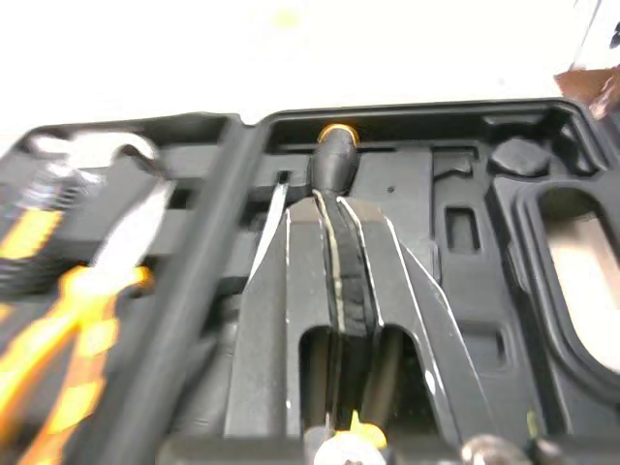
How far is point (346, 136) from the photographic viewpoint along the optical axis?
0.21 m

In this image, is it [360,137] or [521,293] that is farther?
[360,137]

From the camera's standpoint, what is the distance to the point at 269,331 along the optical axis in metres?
0.06

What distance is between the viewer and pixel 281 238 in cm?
7.2

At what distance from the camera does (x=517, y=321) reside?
0.15m

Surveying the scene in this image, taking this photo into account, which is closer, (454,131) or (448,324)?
(448,324)

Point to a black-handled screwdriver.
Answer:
[334, 160]

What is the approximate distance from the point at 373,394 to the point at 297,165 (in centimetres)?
16.6

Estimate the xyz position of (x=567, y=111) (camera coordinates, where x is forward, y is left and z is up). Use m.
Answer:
(0.200, -0.134, 0.062)

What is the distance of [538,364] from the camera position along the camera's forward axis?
136mm

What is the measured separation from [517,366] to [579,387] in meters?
0.02

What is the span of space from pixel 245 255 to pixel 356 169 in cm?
7.5

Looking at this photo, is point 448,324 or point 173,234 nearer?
point 448,324

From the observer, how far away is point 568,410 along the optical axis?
12.3 centimetres

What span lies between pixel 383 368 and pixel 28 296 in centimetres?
18.8

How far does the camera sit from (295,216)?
7.7cm

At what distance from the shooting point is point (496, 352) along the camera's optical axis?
0.476 ft

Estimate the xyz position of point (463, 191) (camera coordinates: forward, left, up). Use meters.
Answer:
(0.200, -0.079, 0.020)
